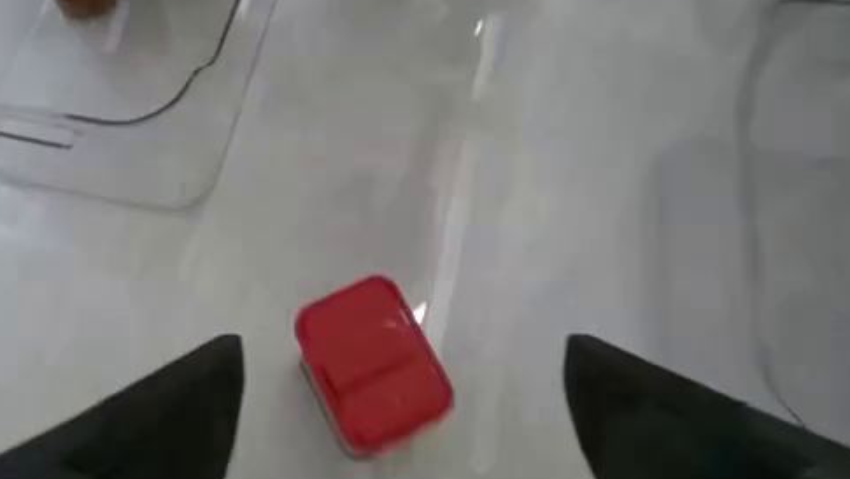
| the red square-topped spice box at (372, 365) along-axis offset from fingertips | 10 cm. |
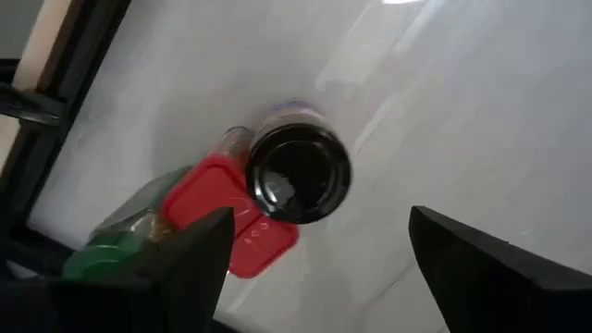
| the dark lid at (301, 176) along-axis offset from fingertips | 3 cm. |
